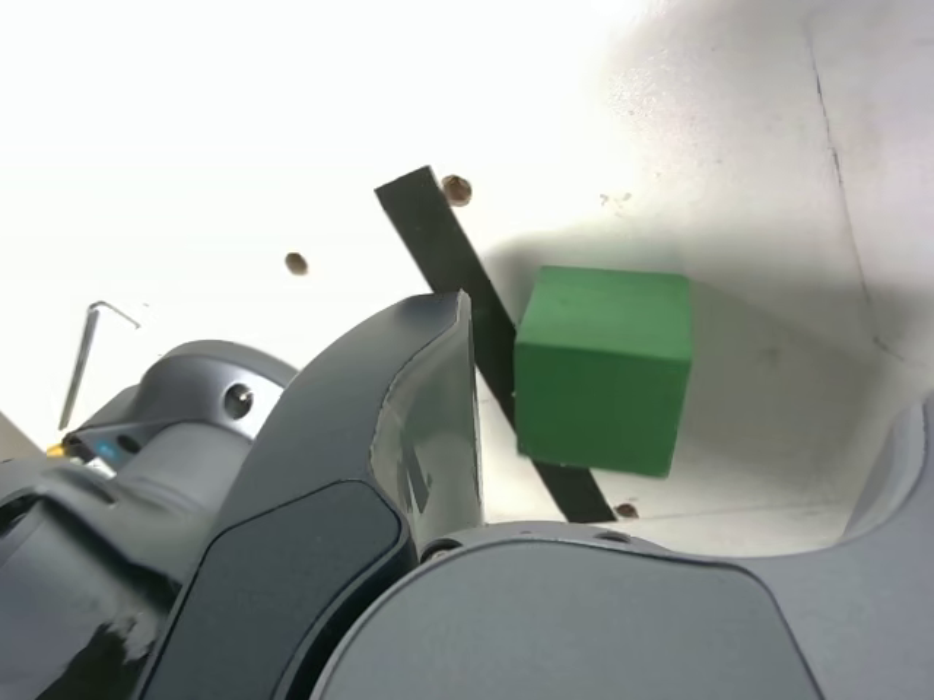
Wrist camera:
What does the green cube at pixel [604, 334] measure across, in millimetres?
39 mm.
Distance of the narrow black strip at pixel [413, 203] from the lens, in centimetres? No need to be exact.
16 cm.
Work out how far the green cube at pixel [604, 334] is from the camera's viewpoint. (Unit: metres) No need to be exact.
0.13 m.
